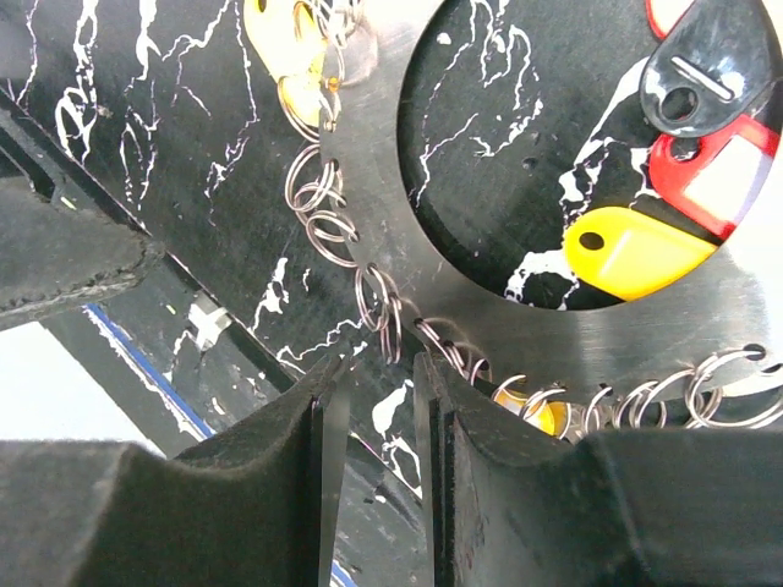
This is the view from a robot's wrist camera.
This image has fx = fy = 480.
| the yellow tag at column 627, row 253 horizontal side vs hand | right |
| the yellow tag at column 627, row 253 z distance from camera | 11.8 cm |
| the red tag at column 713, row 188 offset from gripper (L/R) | 8.1 cm to the right |
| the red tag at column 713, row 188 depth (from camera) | 10.7 cm |
